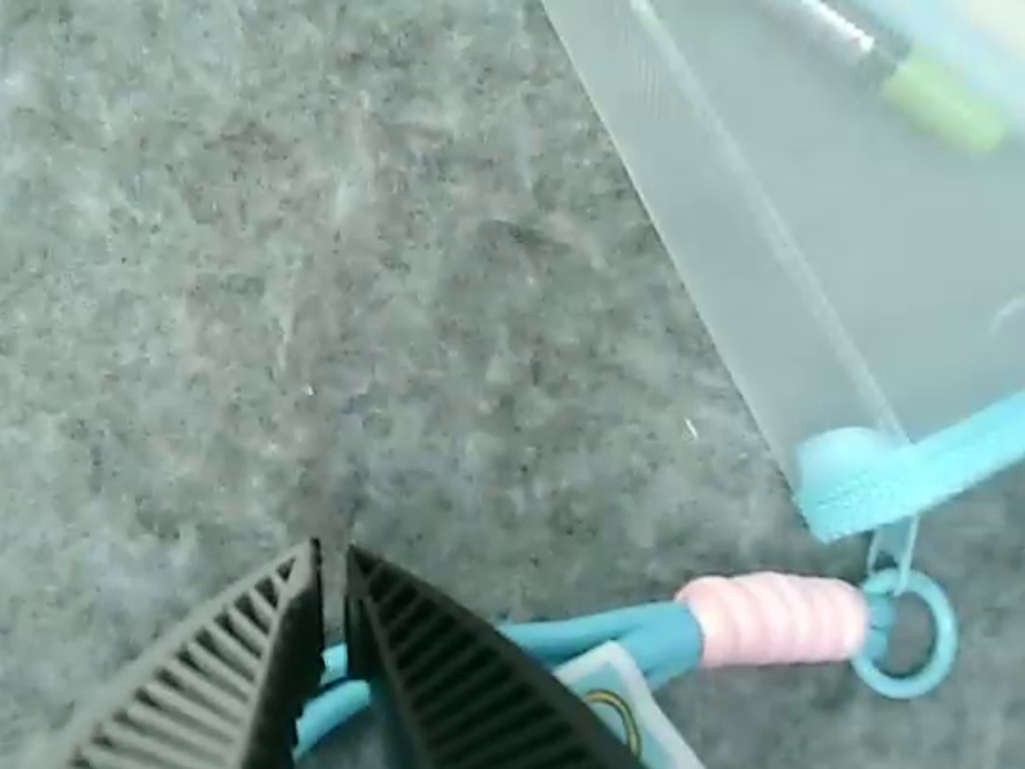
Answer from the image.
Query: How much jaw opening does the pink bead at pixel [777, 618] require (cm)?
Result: About 1.5 cm, judging by the image.
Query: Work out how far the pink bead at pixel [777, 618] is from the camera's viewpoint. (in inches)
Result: I'd estimate 5.6 in.
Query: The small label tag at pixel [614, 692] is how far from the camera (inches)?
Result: I'd estimate 4.9 in.
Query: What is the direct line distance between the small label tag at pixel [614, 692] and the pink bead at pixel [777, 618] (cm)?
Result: They're about 3.7 cm apart.
